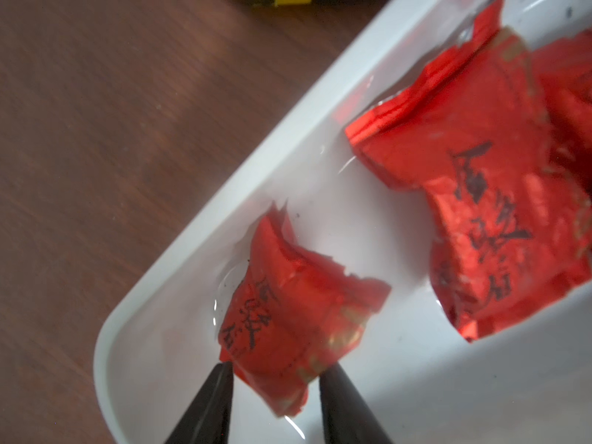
Input: Relative to pixel x=548, y=44, how far back does pixel x=18, y=52 sit?
[A] 21 mm [B] 44 mm
Output: [B]
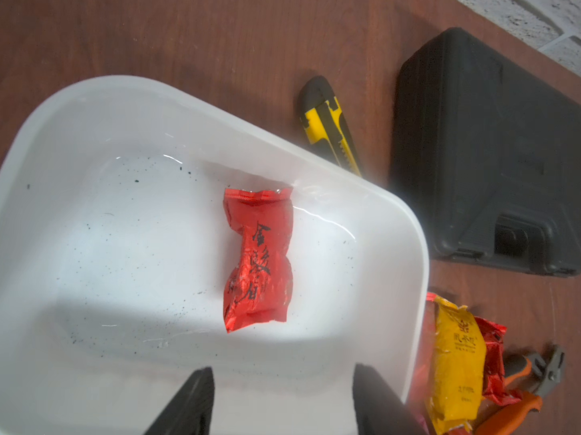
Input: Relative to the white storage box at x=31, y=186, how far back does the yellow knife at x=326, y=122 sit?
[A] 1146 mm [B] 525 mm [C] 241 mm [D] 110 mm
Output: [D]
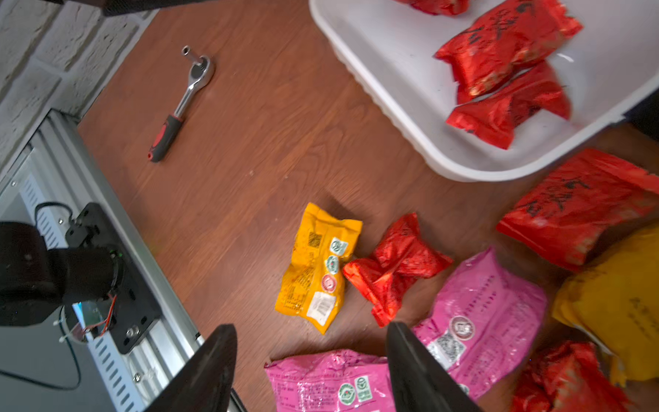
Input: Relative to the pink sachet at x=480, y=317, how far back does pixel x=34, y=244 sit?
[A] 17 mm [B] 36 mm [C] 8 mm [D] 74 mm
Output: [B]
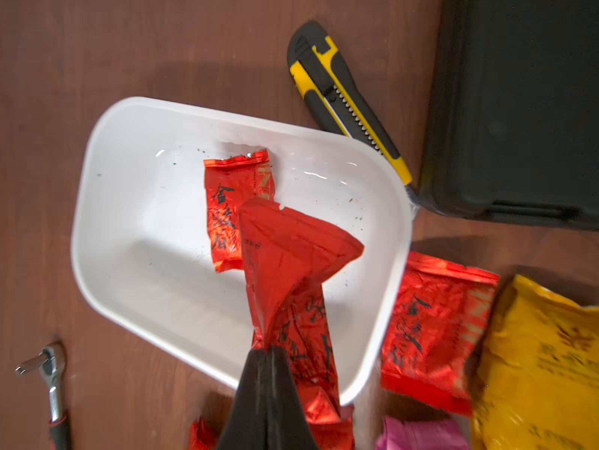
Input: Relative to the white box at x=105, y=128, how far back does pixel x=205, y=36 sit?
[A] 42 mm [B] 21 mm
Output: [A]
